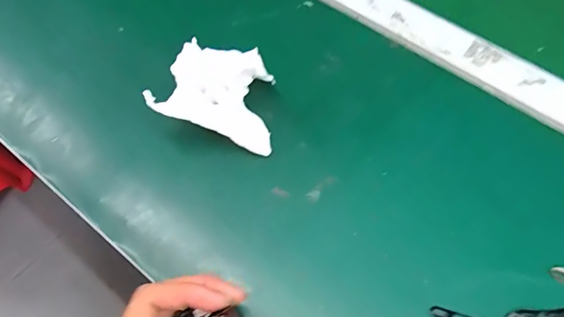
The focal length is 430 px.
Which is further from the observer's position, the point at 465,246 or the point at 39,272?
the point at 39,272

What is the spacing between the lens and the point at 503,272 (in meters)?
0.31

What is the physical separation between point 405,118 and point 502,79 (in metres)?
0.09

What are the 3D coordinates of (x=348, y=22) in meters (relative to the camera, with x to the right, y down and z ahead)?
(0.062, -0.129, 0.423)

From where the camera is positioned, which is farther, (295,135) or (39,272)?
(39,272)

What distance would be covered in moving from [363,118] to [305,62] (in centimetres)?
7.4

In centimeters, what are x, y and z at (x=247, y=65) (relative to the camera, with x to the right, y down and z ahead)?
(-2.7, -7.3, 33.8)

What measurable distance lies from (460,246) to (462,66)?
0.546ft

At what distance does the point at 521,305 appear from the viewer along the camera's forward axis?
30.0 centimetres

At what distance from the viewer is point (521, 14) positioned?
877 millimetres

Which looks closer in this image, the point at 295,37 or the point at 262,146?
the point at 262,146

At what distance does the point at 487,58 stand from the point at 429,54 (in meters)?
0.05

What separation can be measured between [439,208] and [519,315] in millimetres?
88

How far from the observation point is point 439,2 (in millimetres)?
918

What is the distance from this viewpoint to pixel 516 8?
2.871ft

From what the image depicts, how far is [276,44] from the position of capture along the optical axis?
16.08 inches

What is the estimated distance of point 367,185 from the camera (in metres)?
0.34

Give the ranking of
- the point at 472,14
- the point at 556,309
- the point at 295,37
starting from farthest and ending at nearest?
the point at 472,14, the point at 295,37, the point at 556,309

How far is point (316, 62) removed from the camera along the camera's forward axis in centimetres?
39.7

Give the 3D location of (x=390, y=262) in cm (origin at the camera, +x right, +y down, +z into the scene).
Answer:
(7.7, 7.5, 31.2)

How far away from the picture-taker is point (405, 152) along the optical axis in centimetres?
35.7

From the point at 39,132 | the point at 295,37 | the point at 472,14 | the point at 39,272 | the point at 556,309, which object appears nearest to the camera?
the point at 556,309

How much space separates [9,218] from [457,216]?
1.04 metres
